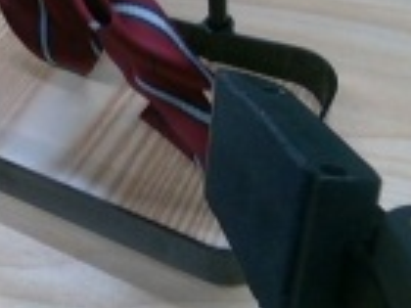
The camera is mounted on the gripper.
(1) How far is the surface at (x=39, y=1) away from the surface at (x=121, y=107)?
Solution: About 0.059 m
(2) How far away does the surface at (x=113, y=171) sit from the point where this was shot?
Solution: About 0.264 m
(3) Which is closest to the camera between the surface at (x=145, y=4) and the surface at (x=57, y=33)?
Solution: The surface at (x=145, y=4)
